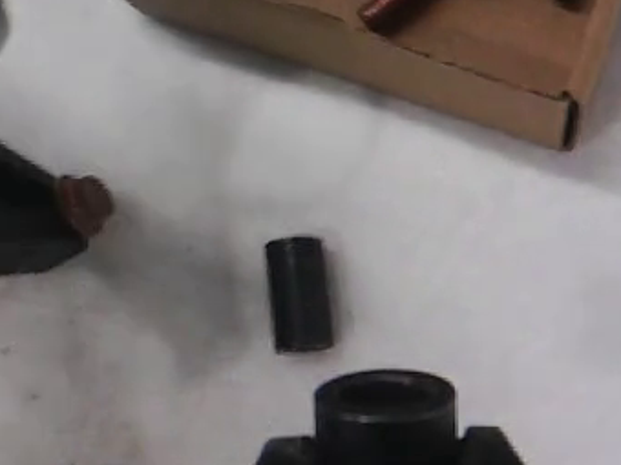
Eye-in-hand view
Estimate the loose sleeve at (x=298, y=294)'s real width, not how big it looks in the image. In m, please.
0.018 m

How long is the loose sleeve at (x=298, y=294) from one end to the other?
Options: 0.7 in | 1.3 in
1.3 in

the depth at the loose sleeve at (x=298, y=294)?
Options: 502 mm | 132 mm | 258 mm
258 mm

